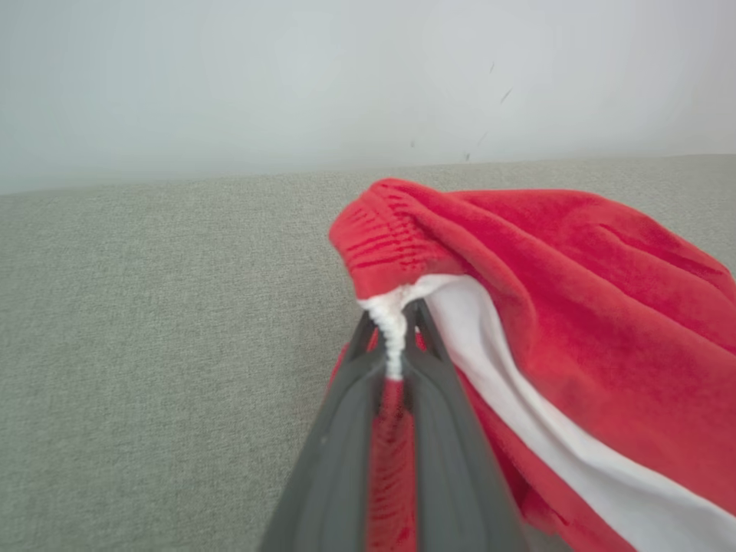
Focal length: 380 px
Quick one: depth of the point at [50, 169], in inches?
~16 in.
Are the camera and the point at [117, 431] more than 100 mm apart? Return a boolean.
True
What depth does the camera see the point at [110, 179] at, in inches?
~17 in.
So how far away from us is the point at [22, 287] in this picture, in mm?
~221 mm.
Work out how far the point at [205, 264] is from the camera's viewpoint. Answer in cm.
~23 cm.
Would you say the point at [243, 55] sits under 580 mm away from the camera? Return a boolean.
True
